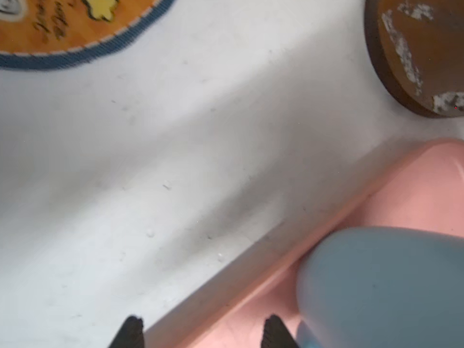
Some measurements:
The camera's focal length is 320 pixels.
If the gripper is at the image centre, which way, right or left, must it move in the image to get away from the scuffed brown disc? Left
If the scuffed brown disc were shoved to the left across the picture, would it head toward the edge or the middle? The middle
